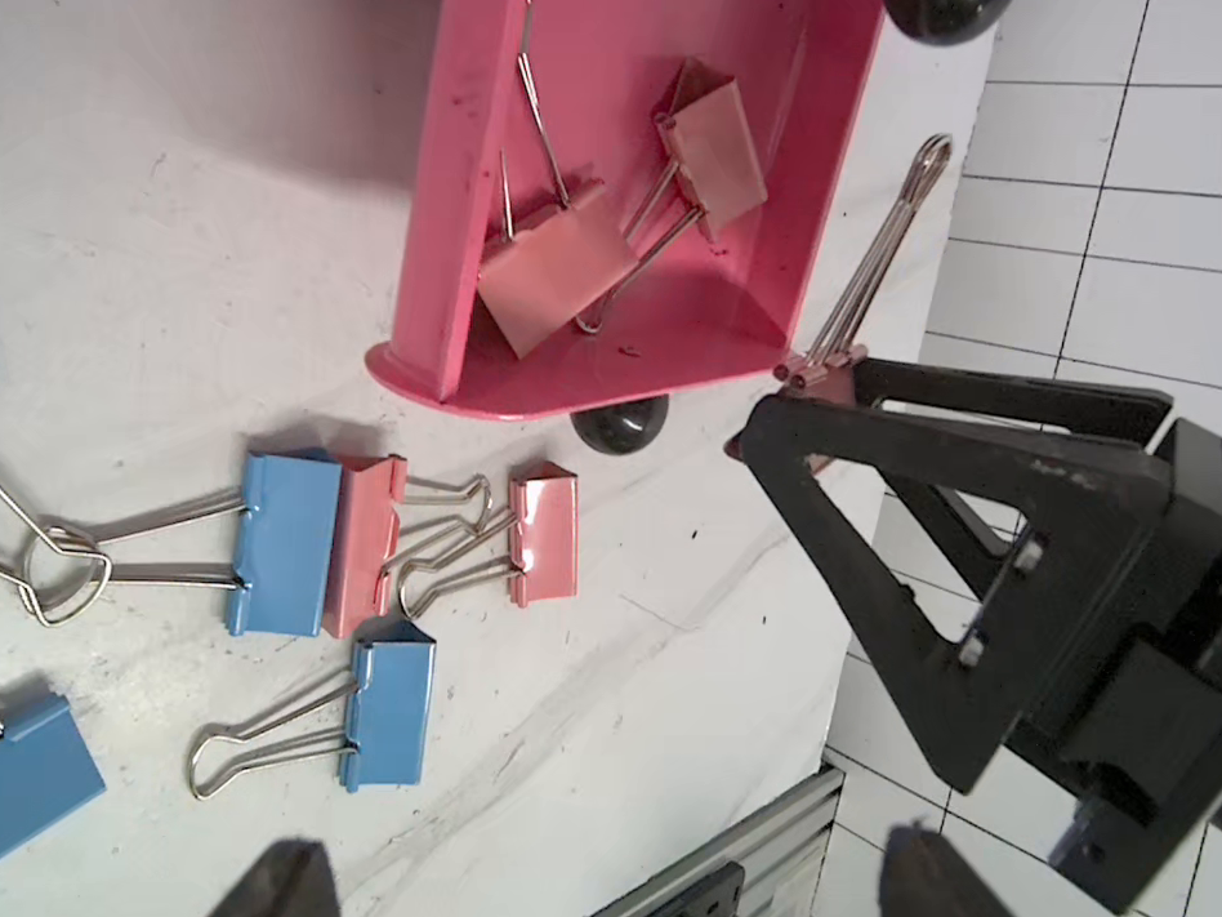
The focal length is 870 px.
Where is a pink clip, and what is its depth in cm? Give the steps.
Location: (544, 488)
Edge pixels: (543, 464), (543, 599)
Apparent size = 599 − 464 = 135 px
Physical size ≈ 5.5 cm
Distance from the camera = focal length × physical size ÷ apparent size = 870 × 5.5 ÷ 135 = 35.4 cm
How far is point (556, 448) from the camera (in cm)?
37.4
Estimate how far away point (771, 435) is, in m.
0.187
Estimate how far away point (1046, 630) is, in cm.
15.5
